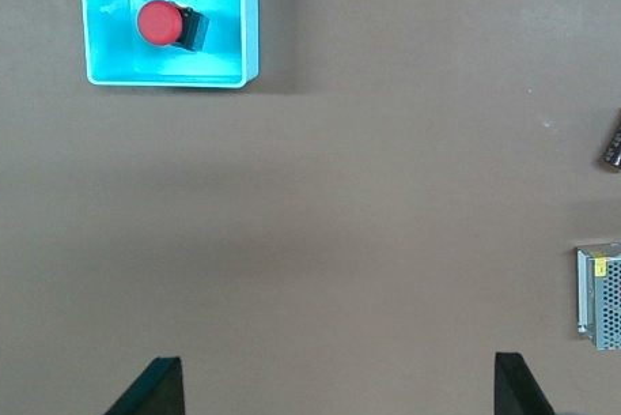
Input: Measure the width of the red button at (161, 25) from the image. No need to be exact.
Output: 4 cm
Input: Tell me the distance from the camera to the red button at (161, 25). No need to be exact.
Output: 45 cm
